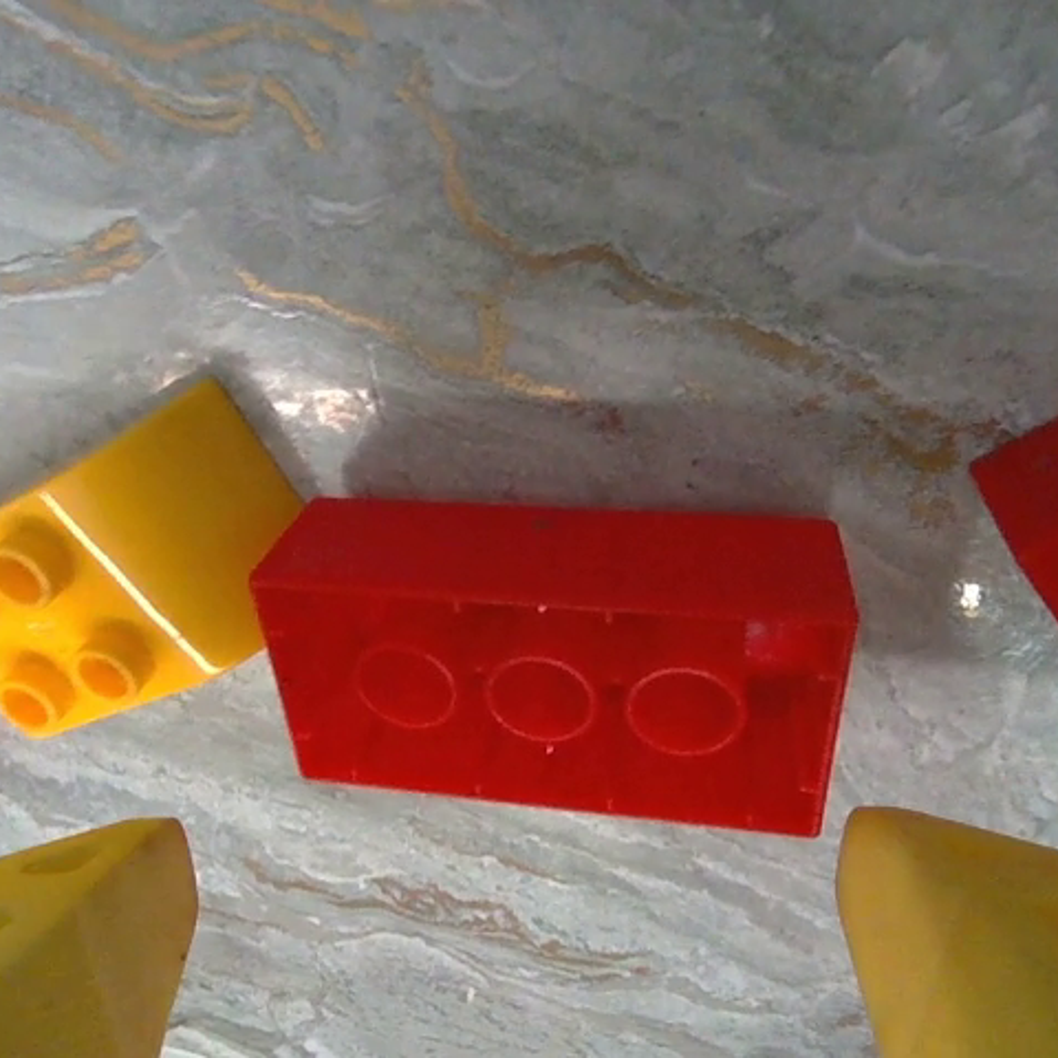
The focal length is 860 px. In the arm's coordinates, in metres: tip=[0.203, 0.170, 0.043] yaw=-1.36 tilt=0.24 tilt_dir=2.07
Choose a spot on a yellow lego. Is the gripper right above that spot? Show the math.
Yellow lego: at (98, 569)
Going straight down, the gripper lands at: (538, 777)
Offset right in the image ≈ -0.055 m
Offset up in the image ≈ 0.022 m
Image right, in the arm's axes = (cos(yaw), sin(yaw)) = (cos(-1.36), sin(-1.36)) = (0.209, -0.978)
Image up, in the arm's axes = (-sin(yaw), cos(yaw)) = (0.978, 0.209)
Move = offset right · image right + offset up · image up = -0.055 · (0.209, -0.978) + 0.022 · (0.978, 0.209) = (0.010, 0.058) m
New position = tip + move = (0.203, 0.170) + (0.010, 0.058) = (0.213, 0.228) m
Distance to move = √(0.010² + 0.058²) = 0.059 m
Lined up (within 0.02 m)? 0.059 ≥ 0.02, so no
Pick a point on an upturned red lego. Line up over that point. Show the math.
Upturned red lego: at (560, 662)
Going straight down, the gripper lands at: (538, 777)
Offset right in the image ≈ 0.003 m
Offset up in the image ≈ 0.018 m
Image right, in the arm's axes = (cos(yaw), sin(yaw)) = (cos(-1.36), sin(-1.36)) = (0.209, -0.978)
Image up, in the arm's axes = (-sin(yaw), cos(yaw)) = (0.978, 0.209)
Move = offset right · image right + offset up · image up = 0.003 · (0.209, -0.978) + 0.018 · (0.978, 0.209) = (0.018, 0.001) m
New position = tip + move = (0.203, 0.170) + (0.018, 0.001) = (0.221, 0.171) m
Distance to move = √(0.018² + 0.001²) = 0.018 m
Lined up before the move (within 0.02 m)? 0.018 < 0.02, so yes
